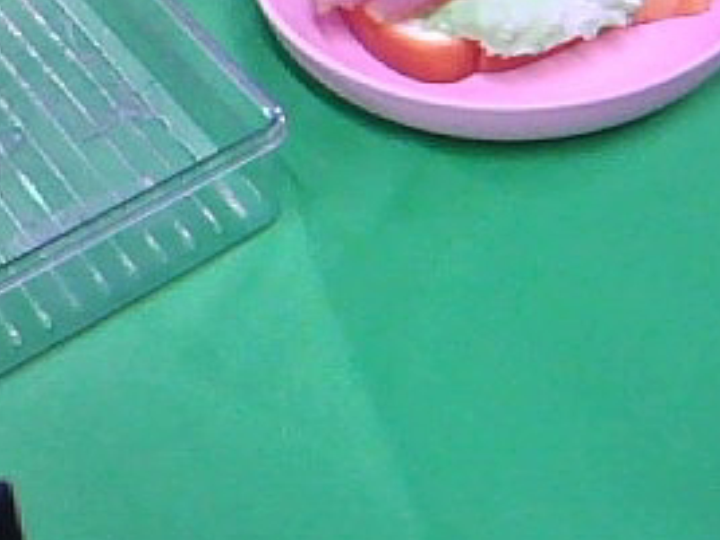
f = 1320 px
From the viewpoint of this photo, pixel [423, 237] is 46.0 cm away.
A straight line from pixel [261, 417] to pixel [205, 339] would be 3.7 cm long.
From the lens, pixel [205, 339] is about 44.0 cm away.
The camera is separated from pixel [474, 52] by 49.2 cm.
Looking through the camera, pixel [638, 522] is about 39.0 cm away.
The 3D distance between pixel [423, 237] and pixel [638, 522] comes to 12.5 cm.
